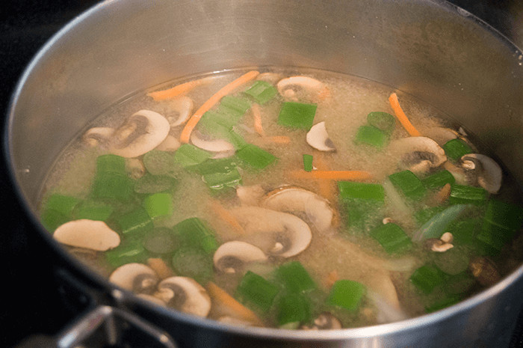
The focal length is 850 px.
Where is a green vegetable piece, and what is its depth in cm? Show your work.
Position in the image: (361, 191)
Edges: (338, 187), (384, 194)
Span in pixels = √((384 − 338)² + (194 − 187)²) = 47 px
Actual span ≈ 2.3 cm
Depth = focal length × actual span ÷ span in pixels = 850 × 2.3 ÷ 47 = 41.6 cm
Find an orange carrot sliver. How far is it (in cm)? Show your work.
Position in the image: (214, 102)
Edges: (180, 135), (255, 70)
Span in pixels = √((255 − 180)² + (135 − 70)²) = 99 px
Actual span ≈ 5.5 cm
Depth = focal length × actual span ÷ span in pixels = 850 × 5.5 ÷ 99 = 47.2 cm
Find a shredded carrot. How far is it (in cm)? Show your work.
Position in the image: (332, 175)
Edges: (290, 174), (372, 176)
Span in pixels = √((372 − 290)² + (176 − 174)²) = 82 px
Actual span ≈ 4.1 cm
Depth = focal length × actual span ÷ span in pixels = 850 × 4.1 ÷ 82 = 42.5 cm
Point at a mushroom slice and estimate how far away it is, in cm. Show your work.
Position in the image: (275, 227)
Edges: (230, 212), (308, 244)
Span in pixels = √((308 − 230)² + (244 − 212)²) = 84 px
Actual span ≈ 3.9 cm
Depth = focal length × actual span ÷ span in pixels = 850 × 3.9 ÷ 84 = 39.5 cm
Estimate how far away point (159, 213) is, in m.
0.40
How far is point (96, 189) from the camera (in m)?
0.41
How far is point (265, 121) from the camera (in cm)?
45.6
